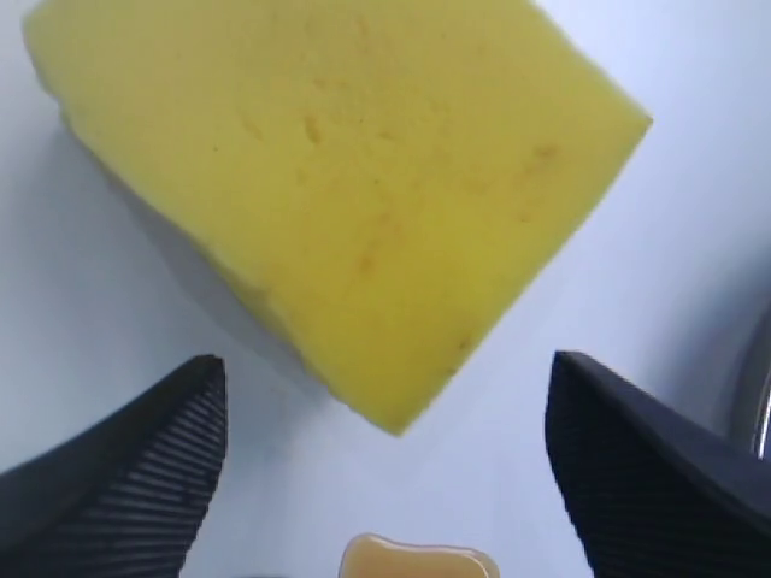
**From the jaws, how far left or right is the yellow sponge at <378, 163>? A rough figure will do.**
Left by 3 mm.

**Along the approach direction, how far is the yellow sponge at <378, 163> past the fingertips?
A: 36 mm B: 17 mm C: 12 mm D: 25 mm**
A

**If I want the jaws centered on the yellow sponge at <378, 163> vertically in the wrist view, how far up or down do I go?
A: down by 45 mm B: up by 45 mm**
B

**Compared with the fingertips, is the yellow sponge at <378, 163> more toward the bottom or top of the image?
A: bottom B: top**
B

